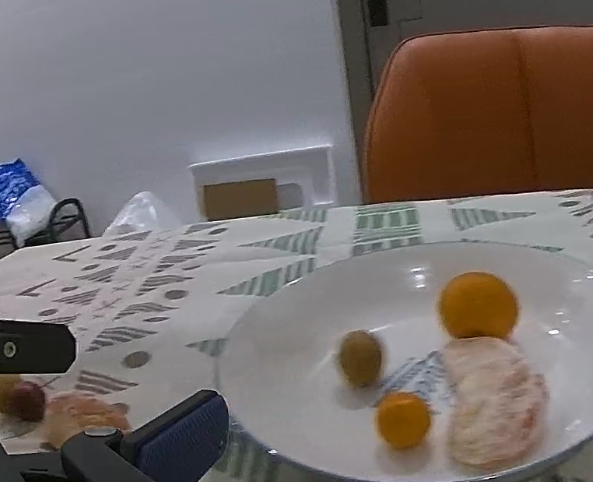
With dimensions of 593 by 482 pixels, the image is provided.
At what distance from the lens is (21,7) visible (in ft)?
6.00

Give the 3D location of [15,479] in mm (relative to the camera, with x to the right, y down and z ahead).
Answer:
(-43, 34, 73)

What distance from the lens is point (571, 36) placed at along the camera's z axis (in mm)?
753

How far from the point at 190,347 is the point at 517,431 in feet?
0.71

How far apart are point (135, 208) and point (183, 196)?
199 millimetres

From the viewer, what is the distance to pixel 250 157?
1819 mm

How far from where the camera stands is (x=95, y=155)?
1.96 m

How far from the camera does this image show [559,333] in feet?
0.92

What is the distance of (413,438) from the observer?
236 mm

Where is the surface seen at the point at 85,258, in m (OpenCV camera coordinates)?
(-0.224, 0.017, 0.588)

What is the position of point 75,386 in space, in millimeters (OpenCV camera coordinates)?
(-145, 90, 347)

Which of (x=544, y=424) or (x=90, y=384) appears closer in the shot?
(x=544, y=424)

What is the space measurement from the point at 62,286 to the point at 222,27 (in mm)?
1391

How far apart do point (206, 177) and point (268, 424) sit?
166.0 centimetres

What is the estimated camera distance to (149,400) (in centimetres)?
32.3

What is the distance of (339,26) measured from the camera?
5.417ft

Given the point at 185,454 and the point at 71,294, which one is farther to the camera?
the point at 71,294

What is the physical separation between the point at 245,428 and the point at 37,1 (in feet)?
6.75

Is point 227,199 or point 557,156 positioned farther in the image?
point 227,199

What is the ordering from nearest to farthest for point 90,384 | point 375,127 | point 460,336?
point 460,336, point 90,384, point 375,127

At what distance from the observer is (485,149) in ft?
2.50

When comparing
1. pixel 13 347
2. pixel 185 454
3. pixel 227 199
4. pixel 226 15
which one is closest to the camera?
pixel 185 454

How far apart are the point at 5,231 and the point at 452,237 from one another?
1.97m
